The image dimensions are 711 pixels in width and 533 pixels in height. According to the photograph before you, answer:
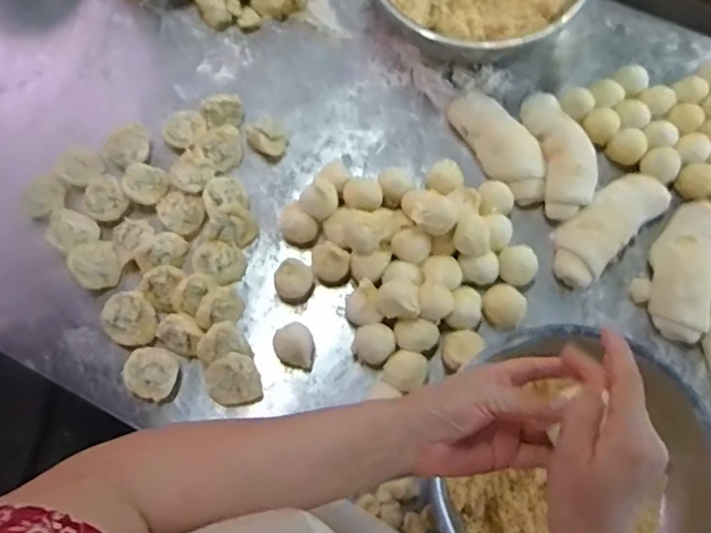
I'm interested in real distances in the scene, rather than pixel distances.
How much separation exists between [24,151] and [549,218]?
26.68 inches

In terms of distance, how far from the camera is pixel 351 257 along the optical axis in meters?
0.66

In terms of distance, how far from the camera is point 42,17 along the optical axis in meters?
0.82

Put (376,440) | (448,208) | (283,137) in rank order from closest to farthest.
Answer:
(376,440)
(448,208)
(283,137)

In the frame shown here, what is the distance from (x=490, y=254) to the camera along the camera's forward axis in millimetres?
661

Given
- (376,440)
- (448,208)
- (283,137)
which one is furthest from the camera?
(283,137)

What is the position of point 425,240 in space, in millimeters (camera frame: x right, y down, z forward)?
(80, -30, 661)

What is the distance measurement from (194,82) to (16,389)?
3.835 ft

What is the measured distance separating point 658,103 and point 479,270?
33.0 centimetres

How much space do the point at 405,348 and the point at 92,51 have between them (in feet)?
1.99

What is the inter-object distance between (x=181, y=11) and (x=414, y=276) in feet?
1.73

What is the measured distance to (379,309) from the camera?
2.081ft

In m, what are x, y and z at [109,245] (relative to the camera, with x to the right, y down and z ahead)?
(-0.301, -0.025, 0.691)

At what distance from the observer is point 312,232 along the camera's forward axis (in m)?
0.69

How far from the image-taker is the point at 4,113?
75.4 centimetres

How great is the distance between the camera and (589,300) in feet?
2.22

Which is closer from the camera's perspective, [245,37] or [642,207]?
[642,207]

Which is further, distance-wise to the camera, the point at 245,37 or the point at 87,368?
the point at 245,37

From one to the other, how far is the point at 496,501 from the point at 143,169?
55.9 centimetres

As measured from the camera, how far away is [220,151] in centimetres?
73.3

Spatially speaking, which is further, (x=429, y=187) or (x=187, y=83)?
(x=187, y=83)

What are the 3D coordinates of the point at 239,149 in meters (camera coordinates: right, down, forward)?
(-0.151, -0.152, 0.740)

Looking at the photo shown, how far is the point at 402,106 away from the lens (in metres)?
0.77
